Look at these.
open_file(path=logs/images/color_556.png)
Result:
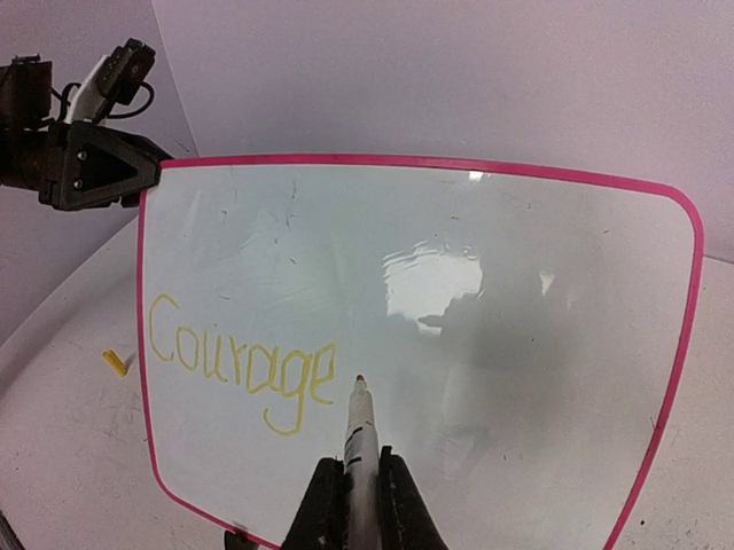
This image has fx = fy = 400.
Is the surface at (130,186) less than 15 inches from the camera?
yes
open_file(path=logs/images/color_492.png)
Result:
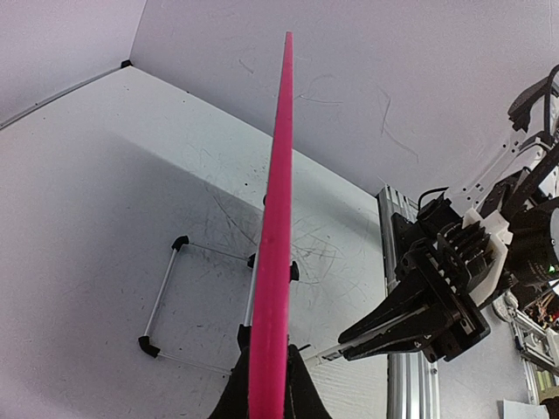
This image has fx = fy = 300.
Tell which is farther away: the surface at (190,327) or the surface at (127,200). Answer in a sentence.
Between the surface at (190,327) and the surface at (127,200), the greater distance from the camera belongs to the surface at (127,200).
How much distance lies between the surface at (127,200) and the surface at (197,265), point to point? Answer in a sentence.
The distance from the surface at (127,200) to the surface at (197,265) is 5.3 inches.
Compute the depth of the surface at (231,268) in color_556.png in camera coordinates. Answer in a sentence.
The surface at (231,268) in color_556.png appears at a camera distance of 8.7 inches.
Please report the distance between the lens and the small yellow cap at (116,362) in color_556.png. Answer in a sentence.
Relative to the camera, the small yellow cap at (116,362) in color_556.png sits at a depth of 16.3 inches.
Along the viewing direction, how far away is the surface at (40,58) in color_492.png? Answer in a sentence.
The z-distance from the camera to the surface at (40,58) in color_492.png is 14.8 inches.
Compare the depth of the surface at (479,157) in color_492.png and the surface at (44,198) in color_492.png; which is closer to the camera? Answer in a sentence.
Between the surface at (479,157) in color_492.png and the surface at (44,198) in color_492.png, the lens is nearest to the surface at (44,198) in color_492.png.
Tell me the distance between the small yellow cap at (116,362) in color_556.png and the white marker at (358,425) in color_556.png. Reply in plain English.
Straight-line distance, the small yellow cap at (116,362) in color_556.png to the white marker at (358,425) in color_556.png: 16.9 inches.
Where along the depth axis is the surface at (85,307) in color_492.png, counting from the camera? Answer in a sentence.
The estimated depth of the surface at (85,307) in color_492.png from the camera is 10.1 inches.
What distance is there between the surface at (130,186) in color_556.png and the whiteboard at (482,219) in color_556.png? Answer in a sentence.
The Euclidean distance from the surface at (130,186) in color_556.png to the whiteboard at (482,219) in color_556.png measures 9.0 inches.
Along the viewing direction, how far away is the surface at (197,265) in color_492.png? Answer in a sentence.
Measured from the camera, the surface at (197,265) in color_492.png is 14.2 inches away.
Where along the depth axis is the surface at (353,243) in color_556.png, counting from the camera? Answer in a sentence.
The surface at (353,243) in color_556.png appears at a camera distance of 7.7 inches.
